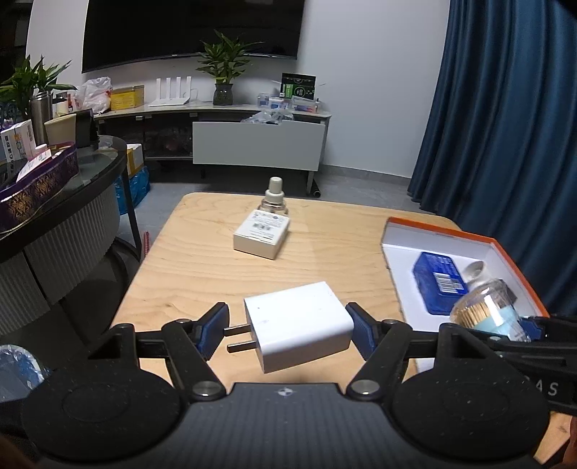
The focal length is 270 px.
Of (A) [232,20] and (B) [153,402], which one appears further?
(A) [232,20]

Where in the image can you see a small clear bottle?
[275,202]

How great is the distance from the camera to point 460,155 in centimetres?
116.8

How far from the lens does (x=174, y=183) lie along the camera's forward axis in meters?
1.399

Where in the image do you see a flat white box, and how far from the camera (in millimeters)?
(261, 235), 353 millimeters

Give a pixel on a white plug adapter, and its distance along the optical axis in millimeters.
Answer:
(297, 324), 129 millimeters

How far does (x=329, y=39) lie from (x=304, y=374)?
1673 mm

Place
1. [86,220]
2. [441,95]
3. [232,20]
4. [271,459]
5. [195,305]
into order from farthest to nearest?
[441,95] → [232,20] → [86,220] → [195,305] → [271,459]

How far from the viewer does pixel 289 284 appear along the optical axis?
0.320 meters

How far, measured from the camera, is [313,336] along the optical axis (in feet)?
0.412

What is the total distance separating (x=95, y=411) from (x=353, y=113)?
5.804 feet

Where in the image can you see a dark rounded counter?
(53, 224)

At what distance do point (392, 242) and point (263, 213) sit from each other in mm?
208

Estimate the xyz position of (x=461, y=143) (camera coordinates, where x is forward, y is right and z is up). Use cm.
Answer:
(117.2, 94.9, 57.0)

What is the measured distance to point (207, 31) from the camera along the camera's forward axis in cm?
109.1

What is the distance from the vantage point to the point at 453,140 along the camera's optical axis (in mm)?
1245

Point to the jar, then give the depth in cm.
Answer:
[487, 313], 13.2 cm

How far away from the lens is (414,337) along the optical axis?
0.309 feet

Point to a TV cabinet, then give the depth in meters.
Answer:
(258, 147), 1.165 meters

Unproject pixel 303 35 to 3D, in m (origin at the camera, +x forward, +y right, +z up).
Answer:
(1.206, 0.092, 1.225)

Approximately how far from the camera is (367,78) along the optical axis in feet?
4.459

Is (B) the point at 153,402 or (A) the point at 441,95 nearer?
(B) the point at 153,402

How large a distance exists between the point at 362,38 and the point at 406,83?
1.320ft
